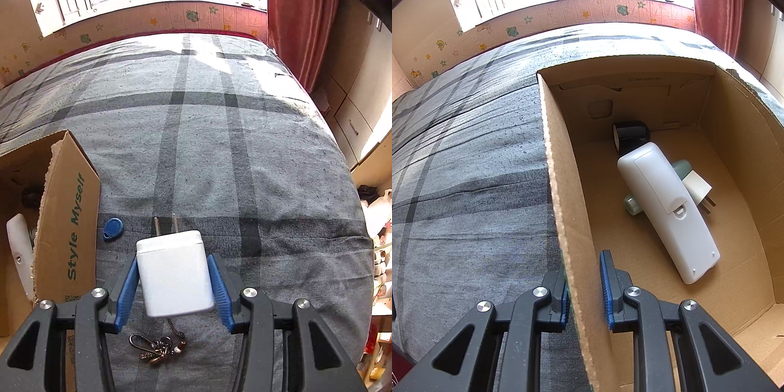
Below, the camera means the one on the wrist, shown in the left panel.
What's the z-distance of the blue key fob @ 114,228 from the camera? Report lengths in mm. A rough figure will do. Spell it out.
=> Two hundred twenty-six millimetres.
distance camera the white plug adapter @ 174,271
Report lengths in mm. A rough figure will do. Spell it out.
=> Ninety-four millimetres.
How far is the open cardboard box @ 69,217 from where the picture was taken? Report lengths in mm. A rough figure will do. Spell it out.
=> One hundred sixty-three millimetres.
With the point at 93,294 as zero, what's the depth of the point at 211,189? Report lengths in mm. A rough figure will do. Spell it out.
=> One hundred ninety-four millimetres.
Please determine whether the point at 254,60 is closer to the camera than the point at 46,225. True or false?
=> False.
Q: distance between the blue key fob @ 114,228 and the open cardboard box @ 69,217? Report lengths in mm. A rough figure will do. Spell it out.
=> Seventy-one millimetres.
